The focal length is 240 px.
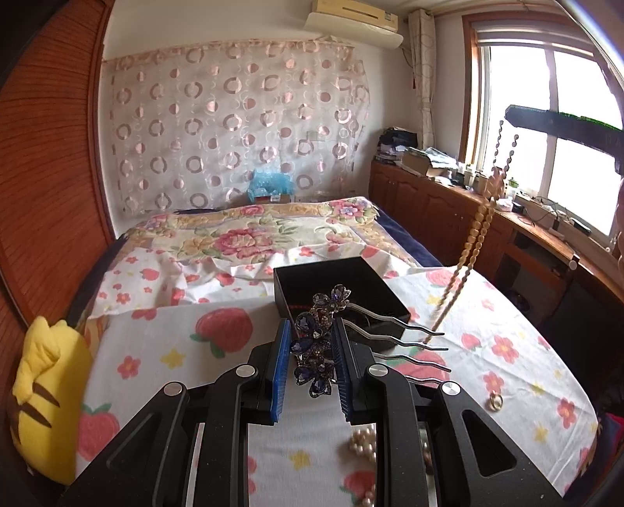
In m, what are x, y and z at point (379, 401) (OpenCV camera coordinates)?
(0.021, 0.043, 0.065)

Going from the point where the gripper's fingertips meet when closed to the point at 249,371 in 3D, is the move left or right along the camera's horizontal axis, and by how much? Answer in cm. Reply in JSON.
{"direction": "left", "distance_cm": 2.1}

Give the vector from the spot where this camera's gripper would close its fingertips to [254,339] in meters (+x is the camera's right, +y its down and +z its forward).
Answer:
(-0.070, 0.056, 0.145)

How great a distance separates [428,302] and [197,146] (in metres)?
1.949

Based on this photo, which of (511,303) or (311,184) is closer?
(511,303)

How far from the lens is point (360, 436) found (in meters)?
0.172

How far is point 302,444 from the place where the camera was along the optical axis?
17.3 centimetres

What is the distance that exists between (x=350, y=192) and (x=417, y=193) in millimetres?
732

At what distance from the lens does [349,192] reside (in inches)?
87.42

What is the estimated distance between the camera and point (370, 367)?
7.7cm

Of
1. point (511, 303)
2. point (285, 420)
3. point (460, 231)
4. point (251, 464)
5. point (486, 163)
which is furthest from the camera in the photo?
point (486, 163)

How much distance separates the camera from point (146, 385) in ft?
0.647

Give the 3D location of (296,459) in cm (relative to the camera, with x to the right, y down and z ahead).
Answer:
(-1.4, 17.1, 15.9)

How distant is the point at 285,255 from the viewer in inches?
37.29

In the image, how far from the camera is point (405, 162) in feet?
5.705

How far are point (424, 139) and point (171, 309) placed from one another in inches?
86.82

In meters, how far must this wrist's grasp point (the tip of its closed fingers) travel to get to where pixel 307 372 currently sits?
0.028

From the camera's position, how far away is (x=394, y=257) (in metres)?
0.807

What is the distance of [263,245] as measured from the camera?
1037 millimetres

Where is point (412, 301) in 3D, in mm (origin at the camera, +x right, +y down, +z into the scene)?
(156, 56, 349)

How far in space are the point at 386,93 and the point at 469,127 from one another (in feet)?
2.831

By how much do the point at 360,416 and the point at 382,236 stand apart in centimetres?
117.7

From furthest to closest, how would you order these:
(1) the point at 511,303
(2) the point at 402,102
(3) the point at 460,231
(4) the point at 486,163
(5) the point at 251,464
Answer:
(2) the point at 402,102 → (4) the point at 486,163 → (3) the point at 460,231 → (1) the point at 511,303 → (5) the point at 251,464

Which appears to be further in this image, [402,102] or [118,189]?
[402,102]

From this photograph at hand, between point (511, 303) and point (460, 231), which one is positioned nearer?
point (511, 303)

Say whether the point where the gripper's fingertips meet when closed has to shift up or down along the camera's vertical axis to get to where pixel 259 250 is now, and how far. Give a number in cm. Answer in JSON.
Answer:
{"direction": "up", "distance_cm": 9.5}

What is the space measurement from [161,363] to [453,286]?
1.543 feet
